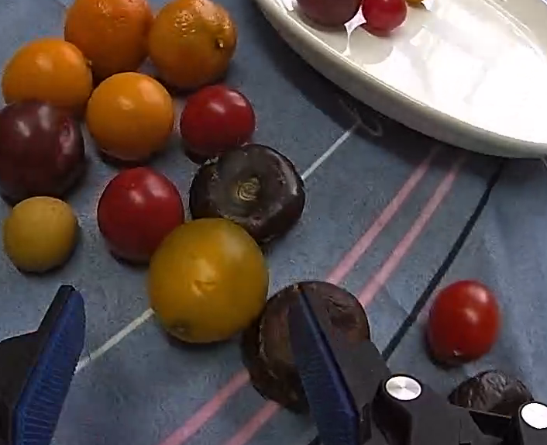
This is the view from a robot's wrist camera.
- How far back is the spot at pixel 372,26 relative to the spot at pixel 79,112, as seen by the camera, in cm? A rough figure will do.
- 8 centimeters, approximately.
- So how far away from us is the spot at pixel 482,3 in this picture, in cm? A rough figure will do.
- 32 centimeters or so.
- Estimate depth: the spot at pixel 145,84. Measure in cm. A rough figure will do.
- It's about 18 centimeters away.
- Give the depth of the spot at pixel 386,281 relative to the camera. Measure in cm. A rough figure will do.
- The depth is 19 centimeters.
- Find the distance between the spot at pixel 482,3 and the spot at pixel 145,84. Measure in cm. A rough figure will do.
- 29 centimeters or so.
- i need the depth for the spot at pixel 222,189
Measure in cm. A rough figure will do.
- Close to 17 centimeters.
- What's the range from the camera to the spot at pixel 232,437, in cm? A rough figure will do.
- 14 centimeters from the camera.
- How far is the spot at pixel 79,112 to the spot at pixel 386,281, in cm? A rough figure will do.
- 14 centimeters or so.
